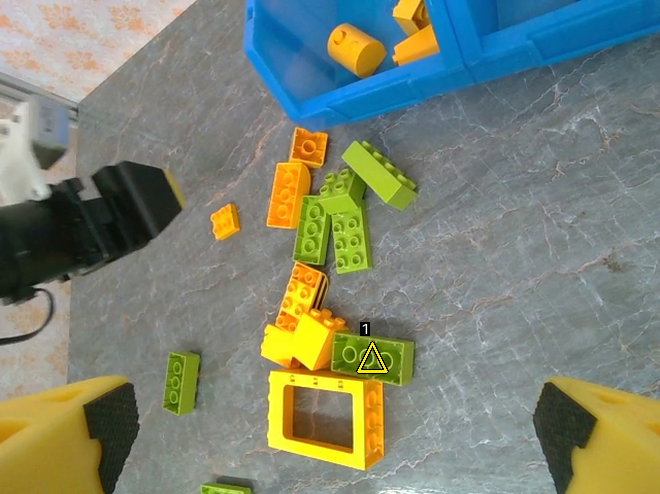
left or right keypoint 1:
right
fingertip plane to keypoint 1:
17.4 cm
